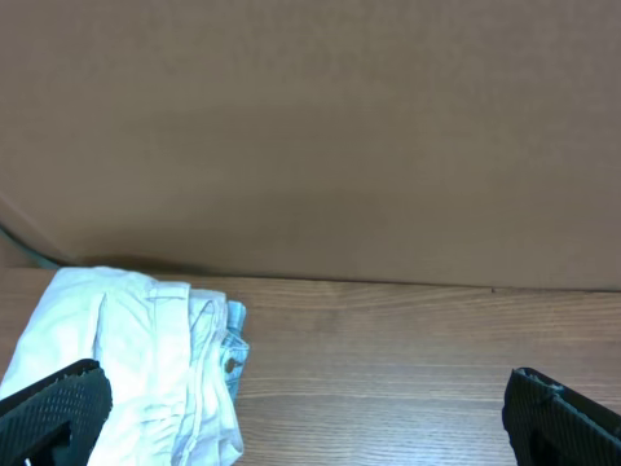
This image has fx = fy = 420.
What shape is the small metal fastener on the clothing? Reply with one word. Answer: Round
which is nearer, the brown cardboard wall at pixel column 343, row 130 or the point at pixel column 131, row 369
Format: JSON Answer: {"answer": "brown cardboard wall"}
From where this photo was taken, how far away is the spot at column 578, row 348? Report lengths in centimetres. Format: JSON Answer: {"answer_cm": 57.5}
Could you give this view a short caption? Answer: Folded pale garment on a wooden surface
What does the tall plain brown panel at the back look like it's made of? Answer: It looks like it's made of cardboard.
what is distance of the spot at column 595, row 203 to the camera
Report lengths in centimetres. Format: JSON Answer: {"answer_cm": 42.8}
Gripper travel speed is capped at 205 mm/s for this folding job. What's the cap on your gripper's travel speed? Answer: 205 mm/s
